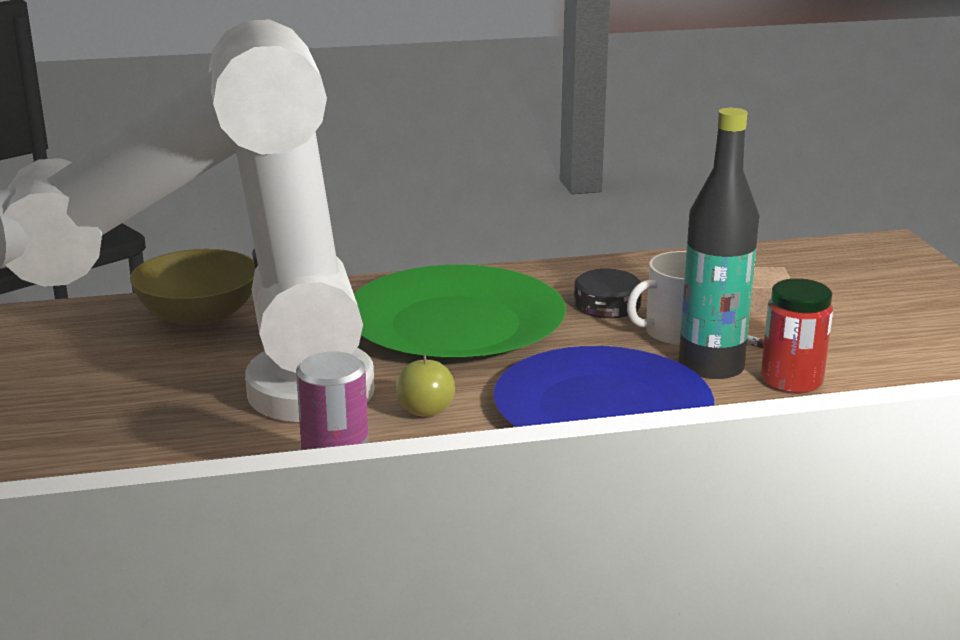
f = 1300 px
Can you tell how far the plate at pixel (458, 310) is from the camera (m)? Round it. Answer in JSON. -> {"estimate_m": 1.6}
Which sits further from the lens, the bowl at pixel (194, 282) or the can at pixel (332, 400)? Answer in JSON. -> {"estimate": "bowl"}
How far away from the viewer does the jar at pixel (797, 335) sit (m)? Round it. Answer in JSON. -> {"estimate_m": 1.4}
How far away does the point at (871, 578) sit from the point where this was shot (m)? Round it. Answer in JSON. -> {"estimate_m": 1.0}
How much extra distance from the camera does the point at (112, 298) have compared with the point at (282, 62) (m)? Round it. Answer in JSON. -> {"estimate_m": 0.5}
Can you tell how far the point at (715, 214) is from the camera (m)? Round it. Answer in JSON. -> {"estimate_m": 1.4}
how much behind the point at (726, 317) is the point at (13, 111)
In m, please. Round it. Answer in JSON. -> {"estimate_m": 1.2}
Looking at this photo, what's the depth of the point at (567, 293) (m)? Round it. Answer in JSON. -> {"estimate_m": 1.7}
